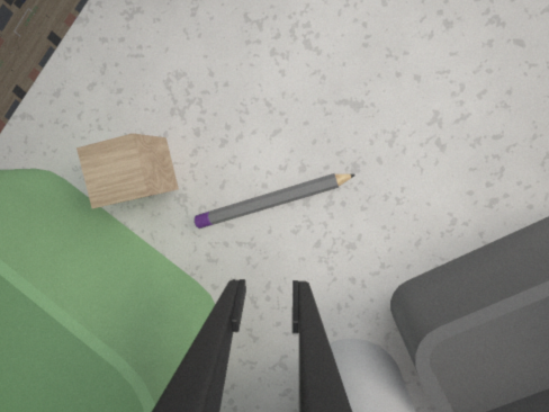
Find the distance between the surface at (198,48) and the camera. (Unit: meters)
The camera is 0.198 meters from the surface at (198,48).
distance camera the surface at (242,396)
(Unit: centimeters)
23.4 centimeters from the camera.
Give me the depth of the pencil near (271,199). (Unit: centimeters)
Approximately 19.7 centimeters.
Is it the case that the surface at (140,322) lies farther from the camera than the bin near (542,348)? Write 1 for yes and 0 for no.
0
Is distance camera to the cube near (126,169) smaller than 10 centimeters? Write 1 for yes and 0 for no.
0
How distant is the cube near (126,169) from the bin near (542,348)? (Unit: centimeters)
About 28.1 centimeters.
